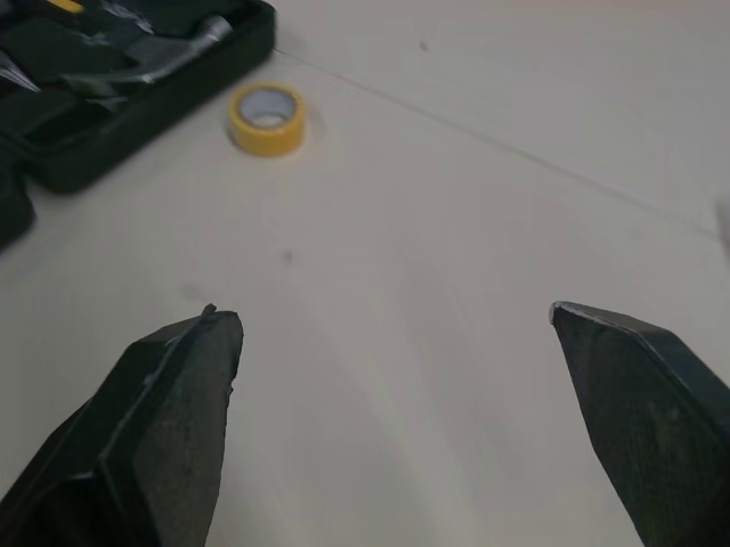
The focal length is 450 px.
Find out if pixel x=289, y=150 is farther than 40 centimeters from the camera
A. Yes B. No
B.

Distance of pixel x=265, y=67 from the lens?
A. 32.4 centimeters B. 19.8 centimeters
A.

what depth is pixel x=240, y=60 at
A. 8.6 centimeters B. 54.7 centimeters C. 15.9 centimeters D. 29.5 centimeters
D.

Depth to pixel x=208, y=374, please.
A. 7.9 centimeters B. 12.4 centimeters
A.

Give me the depth of pixel x=194, y=423.
A. 4.5 centimeters B. 7.1 centimeters
B.

Need the farther of pixel x=124, y=73 and pixel x=634, y=476 from the camera.
A. pixel x=124, y=73 B. pixel x=634, y=476
A.

What's the straight distance from pixel x=240, y=60 over to pixel x=194, y=423?
A. 15.7 centimeters B. 28.5 centimeters C. 51.7 centimeters
B.

